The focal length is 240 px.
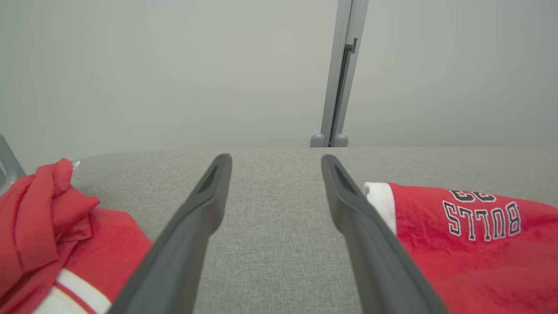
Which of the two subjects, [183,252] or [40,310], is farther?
[40,310]

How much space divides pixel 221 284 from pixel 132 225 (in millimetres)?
95

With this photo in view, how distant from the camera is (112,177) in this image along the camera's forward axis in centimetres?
31.4

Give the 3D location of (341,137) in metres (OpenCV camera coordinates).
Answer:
(0.184, -0.056, 0.689)

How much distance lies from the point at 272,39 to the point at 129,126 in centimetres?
46.0

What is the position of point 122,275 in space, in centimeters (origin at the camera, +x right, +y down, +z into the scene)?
(-11.9, 9.0, 18.1)

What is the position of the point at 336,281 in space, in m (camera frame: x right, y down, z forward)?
(0.046, 0.099, 0.190)

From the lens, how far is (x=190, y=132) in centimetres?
67.1

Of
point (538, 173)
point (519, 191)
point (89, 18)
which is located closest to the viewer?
point (519, 191)

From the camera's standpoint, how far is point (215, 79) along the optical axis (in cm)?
58.9

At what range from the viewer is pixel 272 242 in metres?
0.221

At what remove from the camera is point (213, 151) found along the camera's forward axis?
38.0cm

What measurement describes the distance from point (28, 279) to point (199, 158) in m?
0.223

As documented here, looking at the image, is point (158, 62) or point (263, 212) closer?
point (263, 212)

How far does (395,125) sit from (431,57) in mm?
198

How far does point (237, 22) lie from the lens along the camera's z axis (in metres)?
0.520

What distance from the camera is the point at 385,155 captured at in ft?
1.210

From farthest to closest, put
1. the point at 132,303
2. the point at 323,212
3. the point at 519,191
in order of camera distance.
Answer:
the point at 519,191 → the point at 323,212 → the point at 132,303

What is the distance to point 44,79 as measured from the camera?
1.894ft

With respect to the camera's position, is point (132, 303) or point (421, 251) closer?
point (132, 303)

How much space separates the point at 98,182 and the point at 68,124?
0.511 m

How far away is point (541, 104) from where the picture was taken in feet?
2.075

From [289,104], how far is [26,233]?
548 mm
